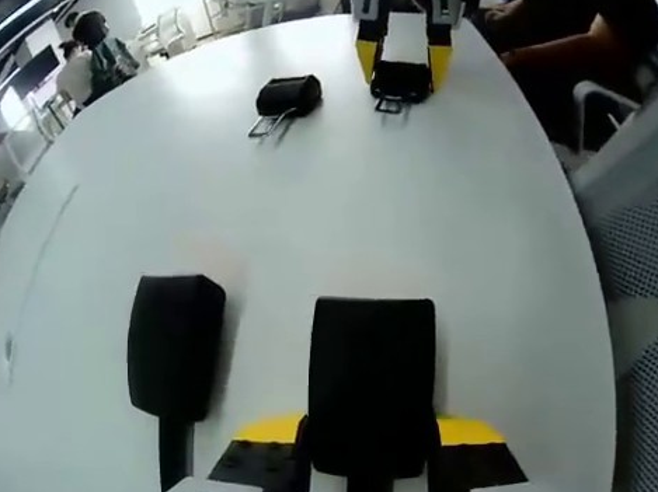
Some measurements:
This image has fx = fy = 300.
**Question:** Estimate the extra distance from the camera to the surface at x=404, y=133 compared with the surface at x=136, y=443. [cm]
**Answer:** Around 8.5 centimeters deeper.

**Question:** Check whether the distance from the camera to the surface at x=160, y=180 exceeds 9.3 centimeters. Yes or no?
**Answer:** Yes.

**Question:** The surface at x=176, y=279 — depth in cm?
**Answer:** The surface at x=176, y=279 sits about 13.6 centimeters away.

